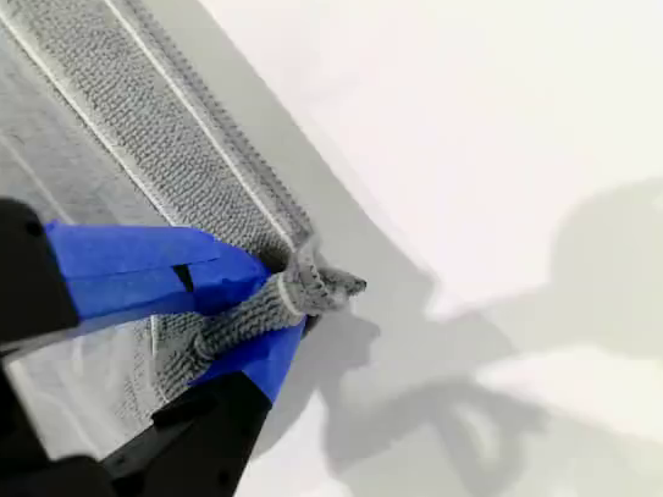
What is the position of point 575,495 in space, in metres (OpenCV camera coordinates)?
(0.073, 0.074, 0.165)

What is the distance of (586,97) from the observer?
14.0 centimetres

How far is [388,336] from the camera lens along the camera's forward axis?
168 millimetres

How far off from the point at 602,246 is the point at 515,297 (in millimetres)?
27

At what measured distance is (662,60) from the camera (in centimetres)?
13.3

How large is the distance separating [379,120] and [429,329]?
0.063 meters

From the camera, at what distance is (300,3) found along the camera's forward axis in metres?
0.156

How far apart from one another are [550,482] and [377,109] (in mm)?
123

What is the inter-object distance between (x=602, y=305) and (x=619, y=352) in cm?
1.5

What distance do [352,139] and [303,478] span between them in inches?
4.37

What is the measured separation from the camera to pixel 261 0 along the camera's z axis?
157 mm

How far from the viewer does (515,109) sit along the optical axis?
14.7cm

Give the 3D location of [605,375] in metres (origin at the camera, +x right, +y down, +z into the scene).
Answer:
(0.078, 0.036, 0.157)

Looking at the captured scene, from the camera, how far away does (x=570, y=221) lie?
0.148 m

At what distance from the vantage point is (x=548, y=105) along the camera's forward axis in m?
0.143

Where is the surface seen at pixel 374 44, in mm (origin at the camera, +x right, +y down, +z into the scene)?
(12, -57, 153)

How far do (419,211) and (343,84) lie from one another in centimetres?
4.2

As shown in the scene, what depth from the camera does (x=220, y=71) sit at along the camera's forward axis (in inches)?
6.31
